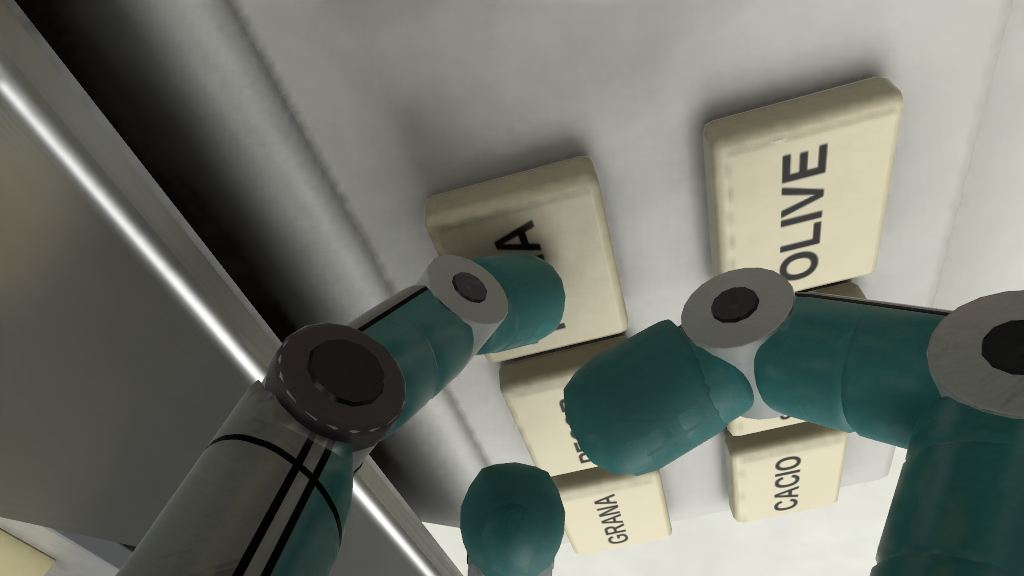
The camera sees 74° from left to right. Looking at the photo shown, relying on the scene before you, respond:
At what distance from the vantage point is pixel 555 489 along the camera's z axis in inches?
3.96

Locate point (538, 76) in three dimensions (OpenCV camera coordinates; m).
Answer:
(0.004, -0.032, 0.105)

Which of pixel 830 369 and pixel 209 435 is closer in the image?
pixel 830 369

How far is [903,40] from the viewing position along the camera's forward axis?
0.348ft

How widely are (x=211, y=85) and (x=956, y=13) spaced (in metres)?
0.115

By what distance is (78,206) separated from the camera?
0.300 feet

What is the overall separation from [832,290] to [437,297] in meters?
0.090

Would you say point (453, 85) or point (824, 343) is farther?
point (453, 85)

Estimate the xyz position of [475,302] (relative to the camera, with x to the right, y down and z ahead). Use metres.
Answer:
(-0.005, 0.002, 0.098)

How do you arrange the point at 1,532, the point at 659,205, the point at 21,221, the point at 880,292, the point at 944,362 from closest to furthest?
the point at 944,362, the point at 21,221, the point at 659,205, the point at 880,292, the point at 1,532

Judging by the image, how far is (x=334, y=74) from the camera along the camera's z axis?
0.334 feet

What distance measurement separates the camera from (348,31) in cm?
9.8

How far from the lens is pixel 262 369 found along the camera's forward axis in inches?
4.65

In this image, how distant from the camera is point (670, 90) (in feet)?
0.356

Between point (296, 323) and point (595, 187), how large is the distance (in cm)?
7.7

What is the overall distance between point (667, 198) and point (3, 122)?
3.88 inches

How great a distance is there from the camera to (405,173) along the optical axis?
0.378 feet

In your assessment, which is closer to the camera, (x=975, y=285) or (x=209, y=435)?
(x=209, y=435)

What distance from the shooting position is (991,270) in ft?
0.601

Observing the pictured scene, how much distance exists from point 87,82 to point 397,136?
52 mm

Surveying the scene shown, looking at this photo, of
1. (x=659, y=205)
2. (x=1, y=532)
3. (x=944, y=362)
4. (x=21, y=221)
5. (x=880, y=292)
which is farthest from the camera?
(x=1, y=532)

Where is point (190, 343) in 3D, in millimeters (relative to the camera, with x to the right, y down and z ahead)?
(-53, 9, 113)

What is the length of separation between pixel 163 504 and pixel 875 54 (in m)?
0.203
